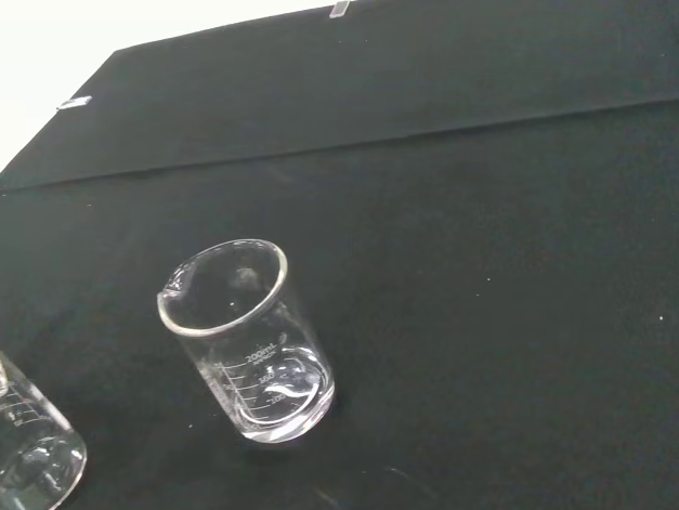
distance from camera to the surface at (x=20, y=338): 50.6 centimetres.
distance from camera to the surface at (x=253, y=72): 76.6 centimetres.
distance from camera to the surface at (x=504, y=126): 54.2 centimetres.
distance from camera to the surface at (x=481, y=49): 65.1 centimetres.
